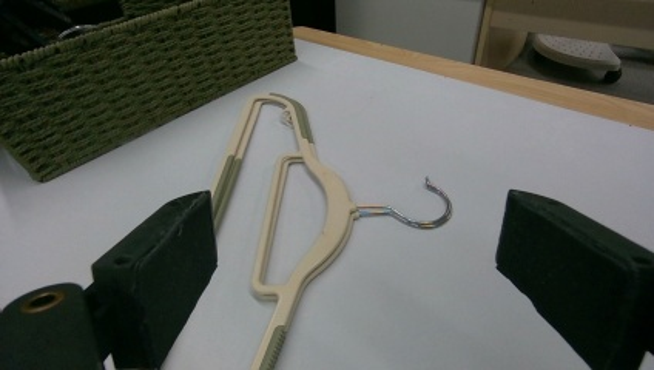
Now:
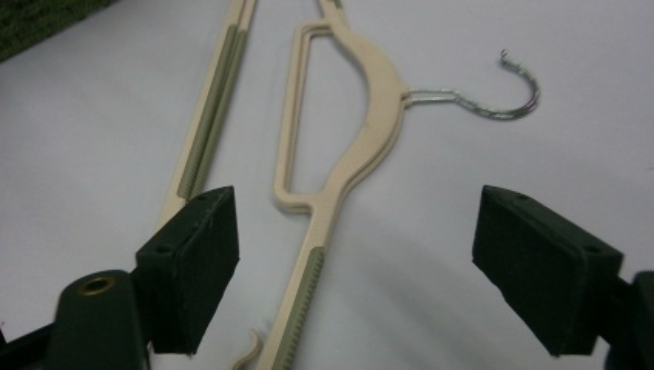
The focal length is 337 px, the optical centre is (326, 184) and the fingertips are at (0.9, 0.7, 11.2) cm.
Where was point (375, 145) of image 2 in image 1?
[329, 246]
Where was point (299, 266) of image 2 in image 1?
[265, 341]
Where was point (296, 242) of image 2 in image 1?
[265, 324]
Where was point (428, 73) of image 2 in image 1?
[372, 192]
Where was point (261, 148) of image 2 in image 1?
[245, 250]
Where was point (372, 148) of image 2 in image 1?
[327, 249]
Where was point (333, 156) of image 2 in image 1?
[298, 256]
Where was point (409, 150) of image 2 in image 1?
[355, 251]
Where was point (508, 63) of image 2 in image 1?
[430, 186]
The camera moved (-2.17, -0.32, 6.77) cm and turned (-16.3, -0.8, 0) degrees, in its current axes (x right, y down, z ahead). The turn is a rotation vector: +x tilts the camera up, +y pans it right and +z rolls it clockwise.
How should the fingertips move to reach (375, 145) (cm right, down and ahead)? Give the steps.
In image 1: (329, 246)
Lens distortion: small
Corrected for the turn = (329, 246) rotated by (16.3, 0.8, 0) degrees = (334, 149)
Disparity in x = 334 - 375 = -41 px
Pixels from centre = 334 - 326 = 8 px
Depth = (focal length * move right - pixels from centre * move ahead) / disparity = (337 * (-2.17) - 8 * 6.77) / (-41) = (-731.29 - 54.16) / (-41) = -785.45 / (-41) = 19.2 cm
Right of the camera = (x - centre x) * depth / focal length = (375 - 326) * 19.2 / 337 = 2.8 cm
Down from the camera = (y - centre y) * depth / focal length = (145 - 184) * 19.2 / 337 = -2.2 cm
Offset = (right, down, depth) - fingertips = (2.8, -2.2, 19.2) - (0.9, 0.7, 11.2) = (1.9, -2.9, 8.0) cm
Between the fingers? no
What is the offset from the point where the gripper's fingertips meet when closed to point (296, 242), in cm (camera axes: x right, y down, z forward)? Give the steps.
In image 1: (265, 324)
Lens distortion: small
Corrected for the turn = (265, 324) rotated by (16.3, 0.8, 0) degrees = (274, 221)
Disparity in x = 274 - 296 = -22 px
Pixels from centre = 274 - 326 = -52 px
Depth = (focal length * move right - pixels from centre * move ahead) / disparity = (337 * (-2.17) - (-52) * 6.77) / (-22) = (-731.29 - (-352.04)) / (-22) = -379.25 / (-22) = 17.2 cm
Right of the camera = (x - centre x) * depth / focal length = (296 - 326) * 17.2 / 337 = -1.5 cm
Down from the camera = (y - centre y) * depth / focal length = (242 - 184) * 17.2 / 337 = 3.0 cm
Offset = (right, down, depth) - fingertips = (-1.5, 3.0, 17.2) - (0.9, 0.7, 11.2) = (-2.4, 2.3, 6.0) cm
Between the fingers? no
